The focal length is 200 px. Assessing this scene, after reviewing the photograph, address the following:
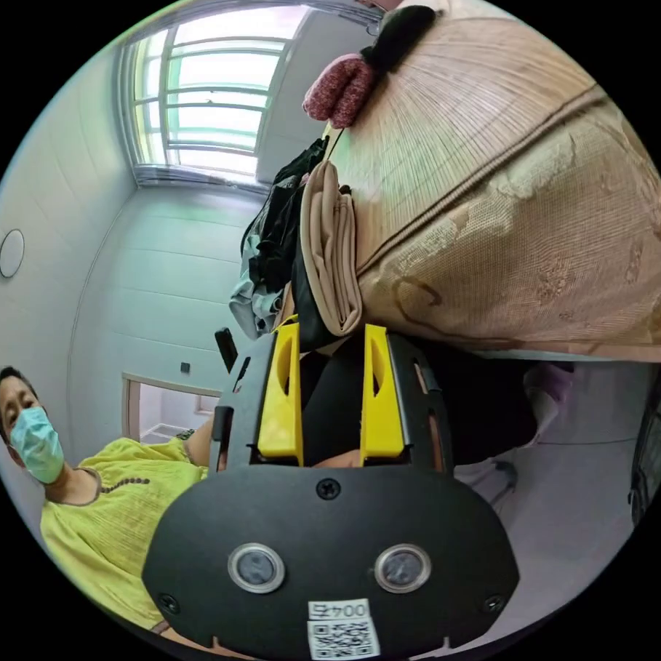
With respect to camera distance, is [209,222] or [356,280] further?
[209,222]

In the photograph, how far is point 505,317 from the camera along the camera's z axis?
0.126 metres

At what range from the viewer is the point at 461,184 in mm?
100

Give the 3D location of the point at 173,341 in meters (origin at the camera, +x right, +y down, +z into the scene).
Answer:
(-1.736, 0.111, 1.844)

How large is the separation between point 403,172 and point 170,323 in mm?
2514

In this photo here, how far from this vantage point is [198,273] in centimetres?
202.9

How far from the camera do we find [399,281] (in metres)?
0.168

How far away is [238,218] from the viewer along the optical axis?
2.286 m

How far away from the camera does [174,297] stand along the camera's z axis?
1897 millimetres

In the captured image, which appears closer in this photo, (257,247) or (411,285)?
(411,285)

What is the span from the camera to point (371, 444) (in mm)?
60

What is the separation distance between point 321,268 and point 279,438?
0.620ft

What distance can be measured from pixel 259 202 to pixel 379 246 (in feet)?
9.747

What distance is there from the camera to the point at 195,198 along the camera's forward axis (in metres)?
2.070

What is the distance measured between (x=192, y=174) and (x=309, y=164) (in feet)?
7.708

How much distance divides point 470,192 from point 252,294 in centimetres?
94.4

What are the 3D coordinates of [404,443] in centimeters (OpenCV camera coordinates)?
(2.5, 3.8, 5.9)

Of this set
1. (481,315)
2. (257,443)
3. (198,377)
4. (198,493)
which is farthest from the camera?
(198,377)

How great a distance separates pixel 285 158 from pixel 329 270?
253.1 cm

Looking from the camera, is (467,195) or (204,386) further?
(204,386)

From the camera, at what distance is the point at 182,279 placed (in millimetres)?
1957

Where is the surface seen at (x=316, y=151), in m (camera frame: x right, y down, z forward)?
(-0.076, -0.955, 0.836)

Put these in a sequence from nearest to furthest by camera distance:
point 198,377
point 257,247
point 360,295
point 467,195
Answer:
point 467,195
point 360,295
point 257,247
point 198,377
